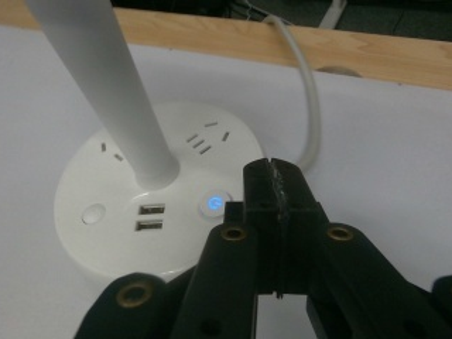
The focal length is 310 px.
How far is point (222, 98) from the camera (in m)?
0.241
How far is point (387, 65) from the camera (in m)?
0.277
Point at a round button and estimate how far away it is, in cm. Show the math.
Location: (215, 199)
Edge pixels: (206, 217), (221, 190)
Size in pixels = √((221 − 206)² + (217 − 190)²) = 31 px
Physical size ≈ 1.6 cm
Depth = focal length × physical size / size in pixels = 310 × 1.6 / 31 = 16.0 cm
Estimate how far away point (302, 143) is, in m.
0.206
